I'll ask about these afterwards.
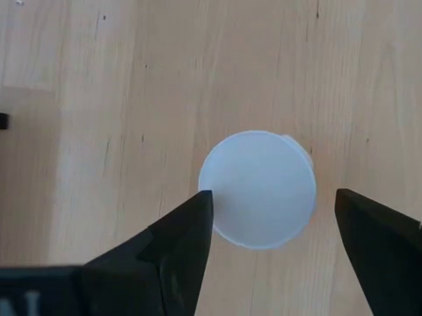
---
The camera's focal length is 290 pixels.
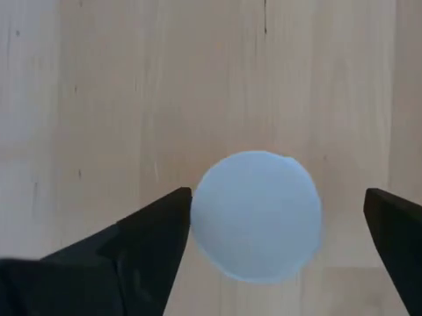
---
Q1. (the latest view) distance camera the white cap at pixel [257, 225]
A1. About 94 mm.

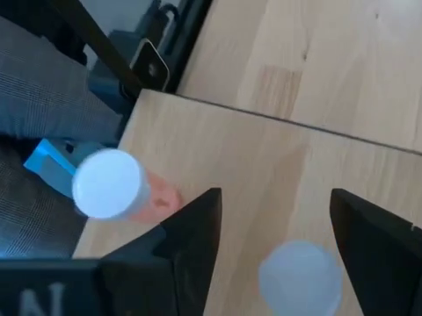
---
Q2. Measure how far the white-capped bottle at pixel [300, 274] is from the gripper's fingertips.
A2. About 27 mm.

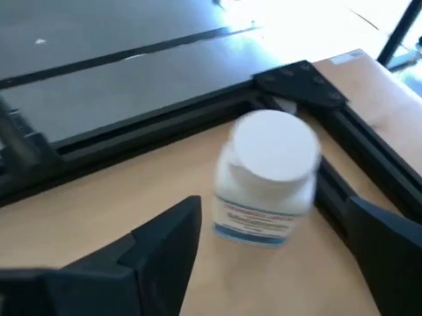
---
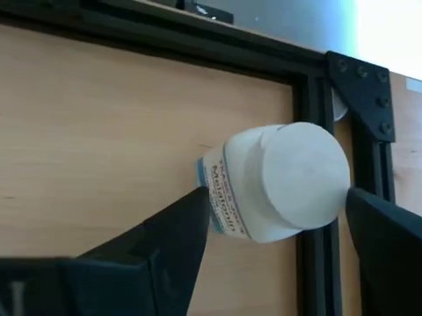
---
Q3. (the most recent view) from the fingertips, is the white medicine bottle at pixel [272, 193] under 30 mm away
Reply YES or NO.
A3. YES.

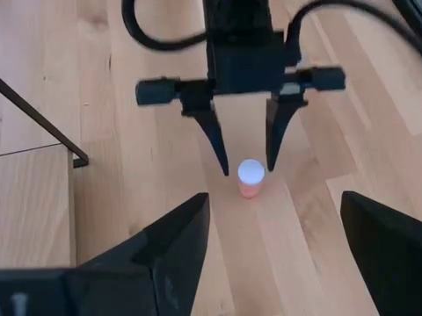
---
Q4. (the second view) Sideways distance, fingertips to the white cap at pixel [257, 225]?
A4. Left by 9 mm.

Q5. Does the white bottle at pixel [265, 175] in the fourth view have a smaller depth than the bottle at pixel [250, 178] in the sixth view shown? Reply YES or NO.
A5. YES.

